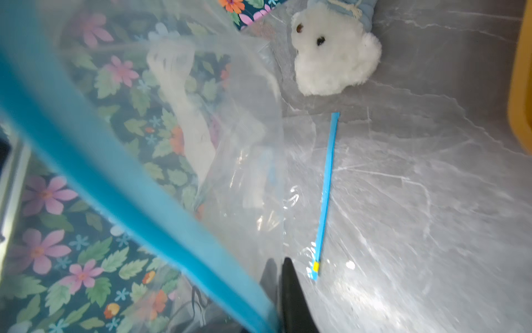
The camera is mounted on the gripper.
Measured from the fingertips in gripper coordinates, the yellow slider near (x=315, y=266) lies 7 centimetres right, 20 centimetres down and 14 centimetres forward.
